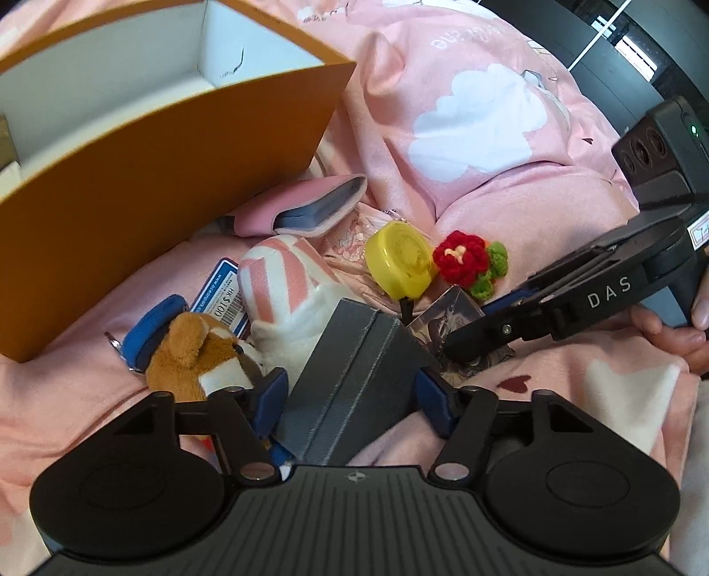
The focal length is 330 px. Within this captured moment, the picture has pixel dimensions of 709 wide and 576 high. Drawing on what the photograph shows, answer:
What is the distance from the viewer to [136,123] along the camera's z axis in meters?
0.104

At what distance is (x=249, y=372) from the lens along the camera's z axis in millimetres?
149

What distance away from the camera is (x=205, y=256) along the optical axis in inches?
8.27

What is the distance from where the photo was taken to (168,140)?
129 mm

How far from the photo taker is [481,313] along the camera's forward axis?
0.598 feet

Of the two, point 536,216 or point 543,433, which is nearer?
point 543,433

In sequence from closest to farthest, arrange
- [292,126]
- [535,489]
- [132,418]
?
[535,489] < [132,418] < [292,126]

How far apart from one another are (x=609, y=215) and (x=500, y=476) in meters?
0.269

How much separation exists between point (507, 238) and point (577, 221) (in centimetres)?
6.6

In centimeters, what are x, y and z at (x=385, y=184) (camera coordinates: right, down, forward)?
(2.5, -9.7, 27.4)

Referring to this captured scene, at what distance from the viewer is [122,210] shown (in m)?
0.137

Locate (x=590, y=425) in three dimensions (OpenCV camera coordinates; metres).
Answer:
(0.061, 0.034, 0.066)

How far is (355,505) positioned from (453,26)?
41.6cm

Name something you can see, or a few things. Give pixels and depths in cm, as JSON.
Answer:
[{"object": "dog plush", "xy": [199, 349], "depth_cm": 13.5}, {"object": "yellow round case", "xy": [399, 259], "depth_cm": 20.3}, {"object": "striped sock", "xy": [283, 275], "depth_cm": 17.4}, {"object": "pink card holder", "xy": [306, 208], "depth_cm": 20.4}, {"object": "blue ticket", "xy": [221, 297], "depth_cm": 19.6}, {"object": "grey box", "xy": [349, 380], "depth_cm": 13.2}]

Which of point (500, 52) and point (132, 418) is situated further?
point (500, 52)

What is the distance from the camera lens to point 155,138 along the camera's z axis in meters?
0.121

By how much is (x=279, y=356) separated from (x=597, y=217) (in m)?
0.263

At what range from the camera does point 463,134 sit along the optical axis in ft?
0.896
